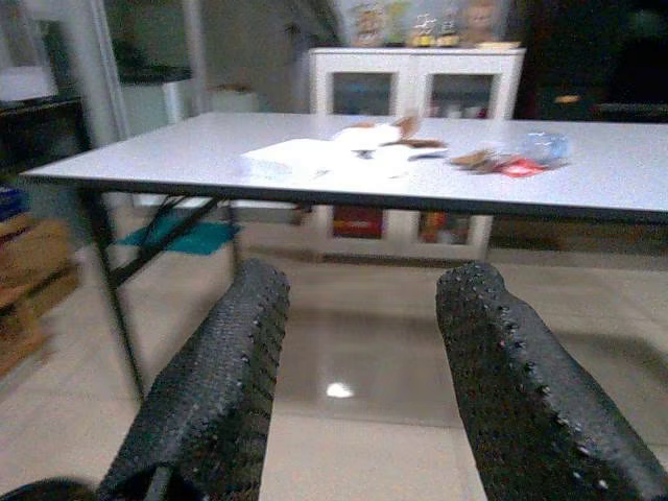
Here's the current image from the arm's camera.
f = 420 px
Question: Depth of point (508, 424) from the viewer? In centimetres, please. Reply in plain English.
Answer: Measured from the camera, point (508, 424) is 6.7 centimetres away.

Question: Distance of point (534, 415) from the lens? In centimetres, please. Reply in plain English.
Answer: Point (534, 415) sits 6.1 centimetres from the camera.

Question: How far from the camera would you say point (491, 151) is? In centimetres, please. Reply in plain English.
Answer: Point (491, 151) sits 71.1 centimetres from the camera.

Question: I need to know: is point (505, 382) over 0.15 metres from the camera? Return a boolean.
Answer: False

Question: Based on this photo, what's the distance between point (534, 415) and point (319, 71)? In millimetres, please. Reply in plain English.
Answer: Point (319, 71) lies at a distance from point (534, 415) of about 1581 millimetres.

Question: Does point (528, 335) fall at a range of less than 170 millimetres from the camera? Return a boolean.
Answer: True

